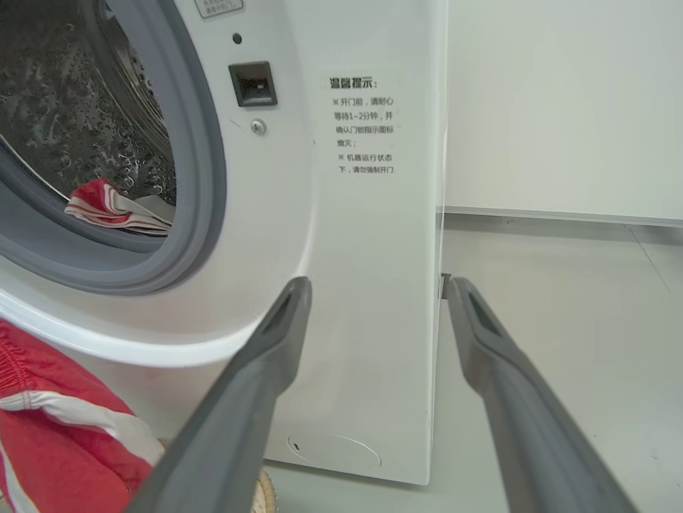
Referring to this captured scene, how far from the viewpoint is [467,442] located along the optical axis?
452 mm

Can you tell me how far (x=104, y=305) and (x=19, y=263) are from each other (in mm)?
80

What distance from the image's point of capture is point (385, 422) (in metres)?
0.32

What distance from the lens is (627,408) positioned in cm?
46.2

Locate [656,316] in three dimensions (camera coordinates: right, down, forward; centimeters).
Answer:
(56.5, 10.8, 57.9)

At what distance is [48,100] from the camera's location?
45.6cm

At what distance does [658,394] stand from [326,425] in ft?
1.64

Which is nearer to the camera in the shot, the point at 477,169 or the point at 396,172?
the point at 396,172

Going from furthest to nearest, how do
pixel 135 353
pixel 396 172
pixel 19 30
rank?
pixel 19 30
pixel 135 353
pixel 396 172

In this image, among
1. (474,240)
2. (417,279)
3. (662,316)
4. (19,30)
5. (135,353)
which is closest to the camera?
(417,279)

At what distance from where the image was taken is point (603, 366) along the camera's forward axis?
0.52m

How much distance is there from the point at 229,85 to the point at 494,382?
0.595ft

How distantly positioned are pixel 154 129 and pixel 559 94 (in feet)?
2.33

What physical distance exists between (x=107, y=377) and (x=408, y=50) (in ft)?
1.42

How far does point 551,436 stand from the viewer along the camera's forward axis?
2.20 inches

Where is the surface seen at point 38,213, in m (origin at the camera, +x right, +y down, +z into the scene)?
(-0.293, -0.042, 0.346)

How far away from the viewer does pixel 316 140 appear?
168 millimetres

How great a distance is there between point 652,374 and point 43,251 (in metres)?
0.79

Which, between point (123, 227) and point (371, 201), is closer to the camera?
point (371, 201)

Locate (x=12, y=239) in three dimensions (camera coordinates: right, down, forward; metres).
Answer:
(-0.289, -0.015, 0.313)

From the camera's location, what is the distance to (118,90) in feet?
1.81

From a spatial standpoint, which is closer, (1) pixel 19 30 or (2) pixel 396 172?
(2) pixel 396 172

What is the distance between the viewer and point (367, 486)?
1.392ft
